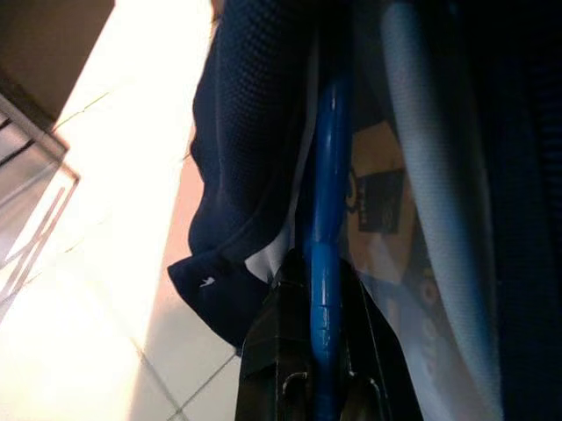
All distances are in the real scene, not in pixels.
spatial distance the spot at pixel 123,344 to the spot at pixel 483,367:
87.9 cm
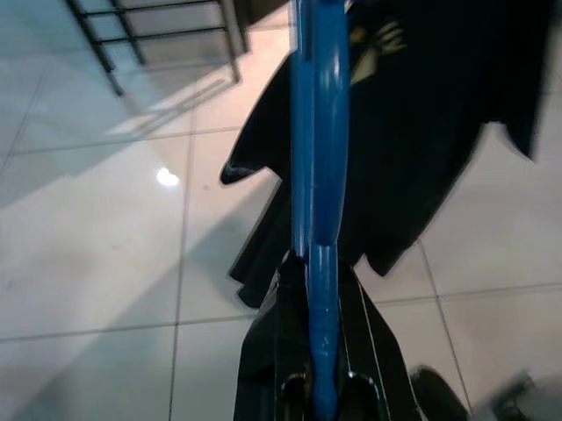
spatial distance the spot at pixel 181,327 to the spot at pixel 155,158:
45.4 cm
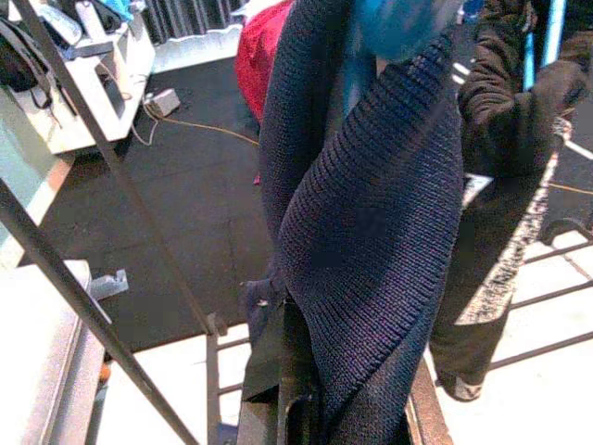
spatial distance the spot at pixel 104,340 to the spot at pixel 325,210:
48.2 cm
